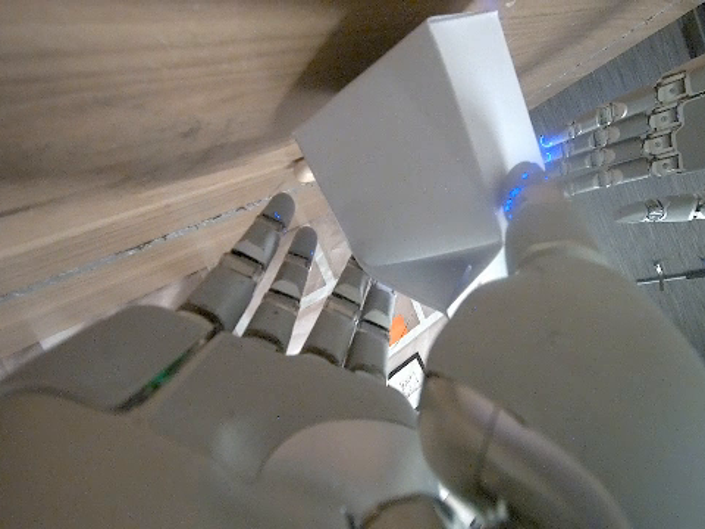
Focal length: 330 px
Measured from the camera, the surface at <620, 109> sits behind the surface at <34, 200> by 17 cm.
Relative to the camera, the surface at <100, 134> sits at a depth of 12 cm.
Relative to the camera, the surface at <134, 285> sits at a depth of 38 cm.
